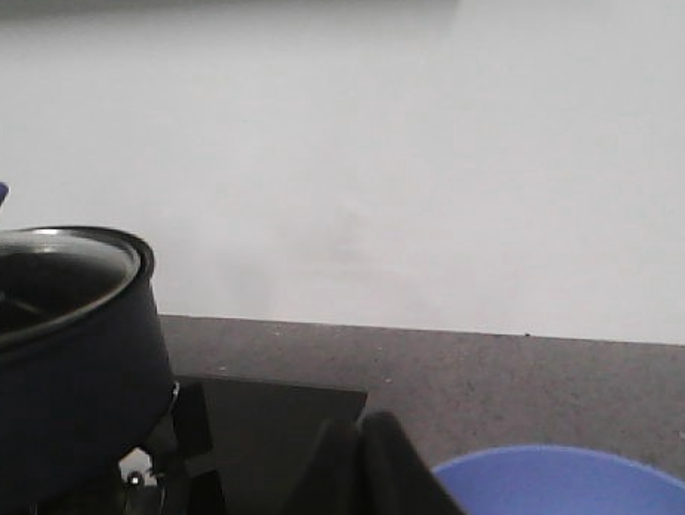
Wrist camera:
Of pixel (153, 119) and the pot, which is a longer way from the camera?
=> Pixel (153, 119) is the farther one.
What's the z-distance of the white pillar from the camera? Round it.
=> The camera can't see the white pillar from here.
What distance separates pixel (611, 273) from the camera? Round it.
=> Depth: 55 cm.
